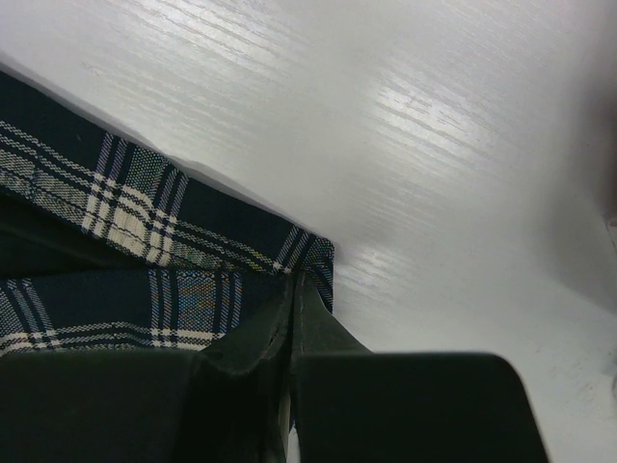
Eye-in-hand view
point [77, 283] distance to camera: 6 in
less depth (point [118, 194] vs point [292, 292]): point [292, 292]
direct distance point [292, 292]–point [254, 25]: 3 in
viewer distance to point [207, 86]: 5 in
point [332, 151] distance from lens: 5 in
